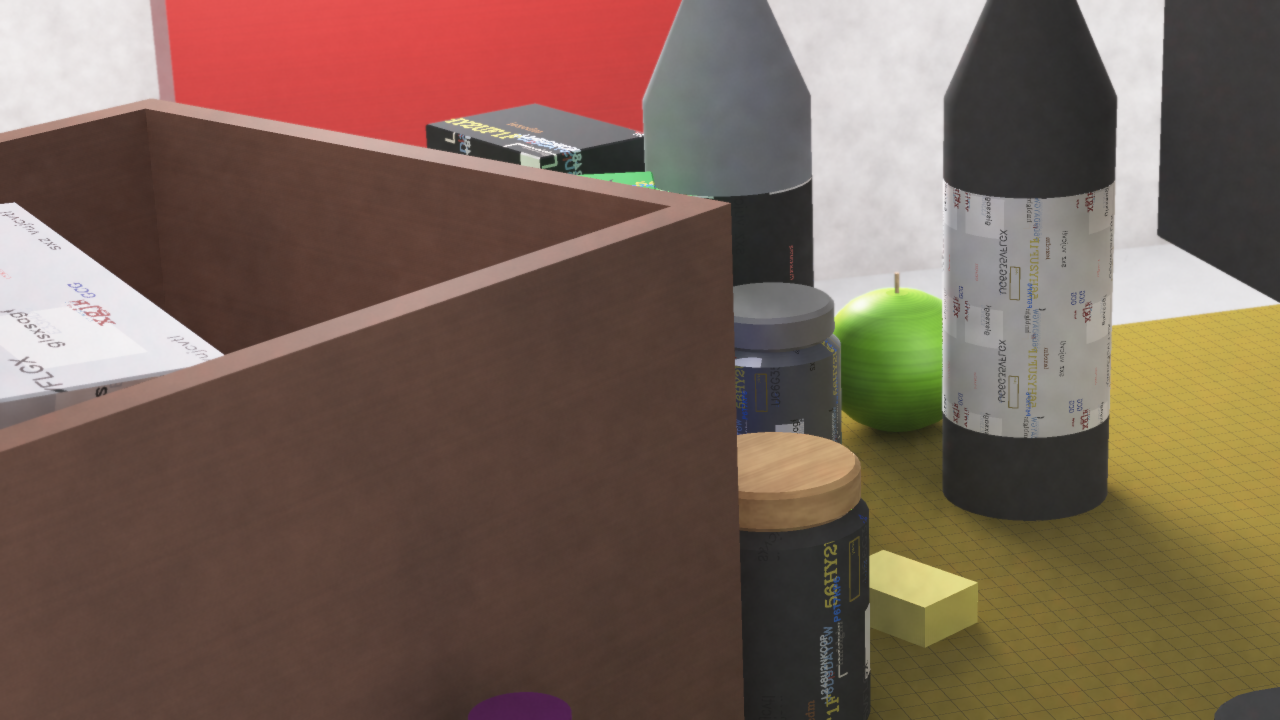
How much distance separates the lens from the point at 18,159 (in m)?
0.91

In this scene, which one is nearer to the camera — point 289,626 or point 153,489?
point 153,489

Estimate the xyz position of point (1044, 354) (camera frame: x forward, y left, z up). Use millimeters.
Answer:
(1066, -178, 2)

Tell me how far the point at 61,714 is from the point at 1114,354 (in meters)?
0.81

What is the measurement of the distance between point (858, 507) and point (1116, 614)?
0.17 m

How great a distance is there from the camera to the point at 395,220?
2.862ft

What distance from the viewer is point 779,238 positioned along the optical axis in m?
1.08

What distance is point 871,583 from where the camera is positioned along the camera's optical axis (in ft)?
3.24

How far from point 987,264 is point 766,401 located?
12.7 centimetres

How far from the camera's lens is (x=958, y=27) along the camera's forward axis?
11.861 ft

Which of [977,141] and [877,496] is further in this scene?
[877,496]

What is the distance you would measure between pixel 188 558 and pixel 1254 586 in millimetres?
536

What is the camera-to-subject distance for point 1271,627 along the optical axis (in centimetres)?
97.6

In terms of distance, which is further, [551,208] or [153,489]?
[551,208]

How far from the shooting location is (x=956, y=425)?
1099 mm

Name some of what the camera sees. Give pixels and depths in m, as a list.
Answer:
- block (919, 599): 0.972 m

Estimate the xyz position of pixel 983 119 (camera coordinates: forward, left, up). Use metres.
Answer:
(1.042, -0.148, 0.104)

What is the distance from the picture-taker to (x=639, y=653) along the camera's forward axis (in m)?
0.79
